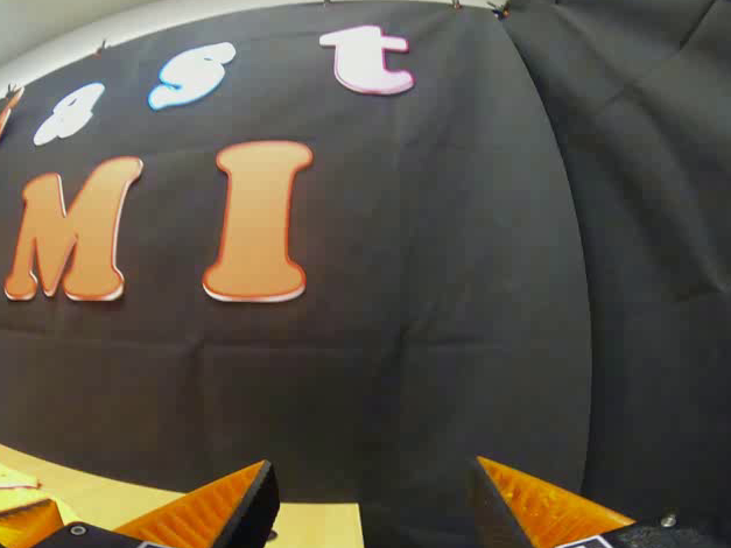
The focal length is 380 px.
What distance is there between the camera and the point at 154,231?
0.55m

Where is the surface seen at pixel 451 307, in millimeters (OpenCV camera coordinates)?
(126, 54, 537)

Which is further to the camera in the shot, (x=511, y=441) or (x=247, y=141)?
(x=247, y=141)

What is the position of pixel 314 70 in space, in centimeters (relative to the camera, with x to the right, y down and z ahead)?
(-10.0, -45.9, 63.7)

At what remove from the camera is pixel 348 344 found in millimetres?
530

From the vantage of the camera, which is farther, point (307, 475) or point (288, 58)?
point (288, 58)

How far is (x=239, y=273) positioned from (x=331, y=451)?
33.4cm

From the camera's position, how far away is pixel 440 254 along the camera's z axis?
55.8cm

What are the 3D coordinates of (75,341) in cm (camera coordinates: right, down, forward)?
(-51.2, 12.0, 50.5)

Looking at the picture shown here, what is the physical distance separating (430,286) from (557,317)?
0.649 feet

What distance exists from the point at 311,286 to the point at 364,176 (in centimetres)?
21.6

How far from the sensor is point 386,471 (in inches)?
19.29

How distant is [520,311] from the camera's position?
508 millimetres

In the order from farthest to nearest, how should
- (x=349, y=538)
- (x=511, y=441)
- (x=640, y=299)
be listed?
(x=511, y=441) > (x=640, y=299) > (x=349, y=538)

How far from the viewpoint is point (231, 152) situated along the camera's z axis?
58.5cm

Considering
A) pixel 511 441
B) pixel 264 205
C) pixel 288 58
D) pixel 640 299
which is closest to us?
pixel 640 299

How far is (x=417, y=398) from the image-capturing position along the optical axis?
0.51 metres

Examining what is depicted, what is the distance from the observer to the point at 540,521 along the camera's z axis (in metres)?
0.08

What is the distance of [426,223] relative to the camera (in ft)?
1.87

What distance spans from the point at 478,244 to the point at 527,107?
32.9 centimetres

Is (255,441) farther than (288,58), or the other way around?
(288,58)

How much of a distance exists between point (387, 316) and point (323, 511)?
0.35m

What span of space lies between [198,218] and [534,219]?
52.9 cm
